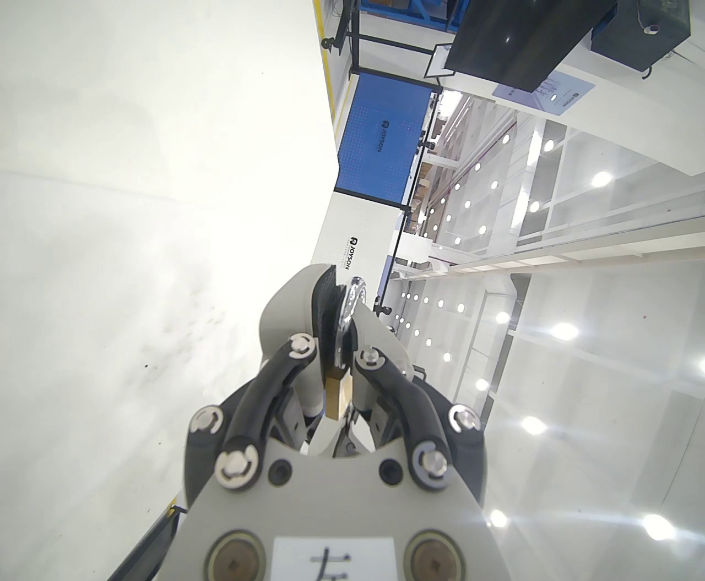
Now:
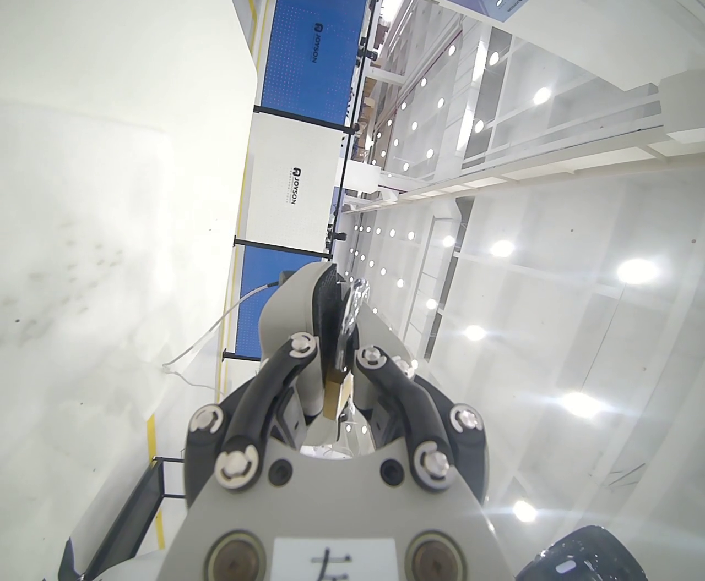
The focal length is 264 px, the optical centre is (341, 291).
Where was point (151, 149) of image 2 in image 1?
[261, 232]
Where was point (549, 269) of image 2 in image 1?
[620, 359]
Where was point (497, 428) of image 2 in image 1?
[554, 548]
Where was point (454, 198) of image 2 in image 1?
[509, 274]
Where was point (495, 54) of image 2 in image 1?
[550, 141]
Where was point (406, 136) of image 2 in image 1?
[459, 213]
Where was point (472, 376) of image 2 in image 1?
[529, 477]
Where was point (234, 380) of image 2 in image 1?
hidden
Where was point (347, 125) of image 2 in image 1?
[404, 203]
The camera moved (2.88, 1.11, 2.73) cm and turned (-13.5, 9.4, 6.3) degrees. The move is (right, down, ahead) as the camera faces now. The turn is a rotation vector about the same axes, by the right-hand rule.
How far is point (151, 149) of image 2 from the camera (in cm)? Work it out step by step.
Same point in image 1: (261, 232)
Lens distortion: too large to triangulate
Estimated depth ≈ 24.1 cm
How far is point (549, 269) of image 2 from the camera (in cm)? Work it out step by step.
Same point in image 1: (620, 359)
Lens distortion: too large to triangulate
Estimated depth ≈ 349.2 cm
